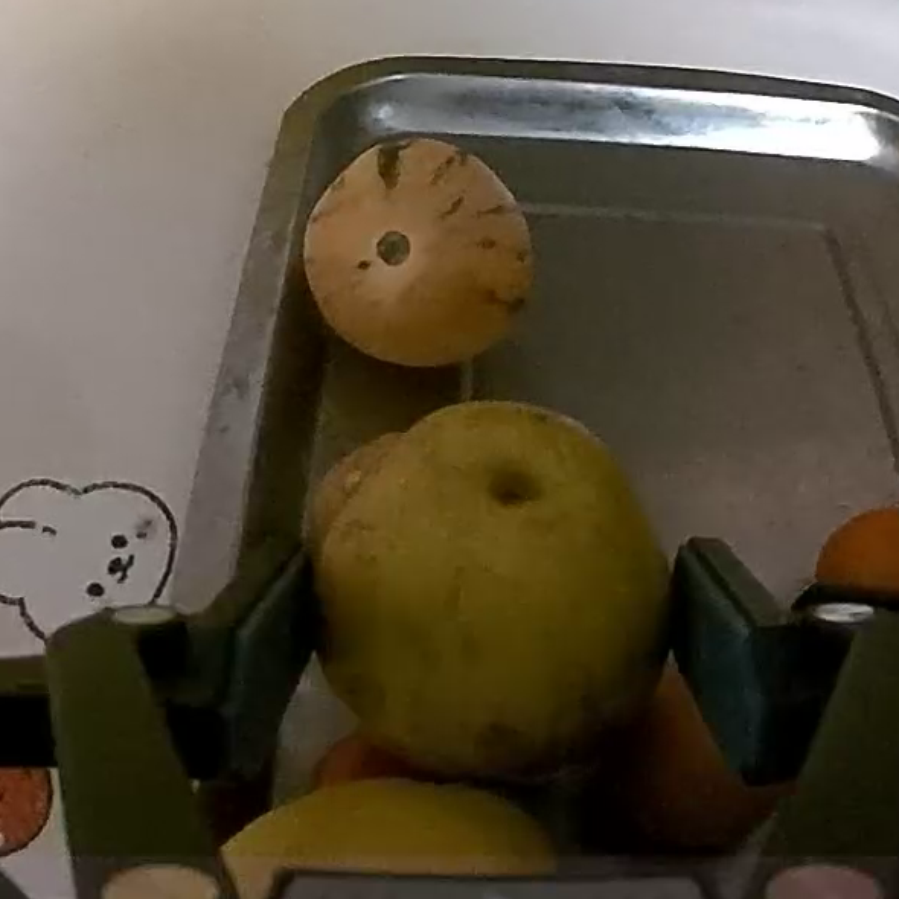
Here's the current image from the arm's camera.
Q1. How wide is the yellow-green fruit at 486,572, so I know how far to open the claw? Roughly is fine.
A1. 4 centimetres.

